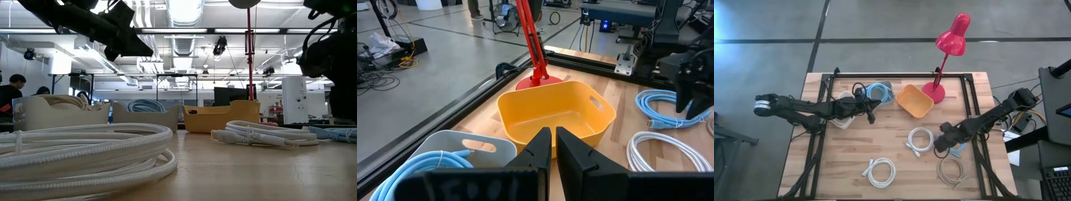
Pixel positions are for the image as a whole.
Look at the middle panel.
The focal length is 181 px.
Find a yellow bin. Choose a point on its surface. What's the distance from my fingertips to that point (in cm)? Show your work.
Where the fingertips would meet: pixel (553, 133), depth ≈ 11.0 cm
Yellow bin: pixel (580, 100), depth ≈ 43.2 cm
Ahead = object depth - fingertip depth = 43.2 - 11.0 = 32.2 cm
Right of the fingertips ≈ 9.3 cm
Down from the fingertips ≈ -2.2 cm
Distance = √(ahead² + right² + down²) = √(32.2² + 9.3² + (-2.2)²) = 33.6 cm
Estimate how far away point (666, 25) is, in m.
0.464
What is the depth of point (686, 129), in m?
0.418
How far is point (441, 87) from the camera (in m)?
2.217
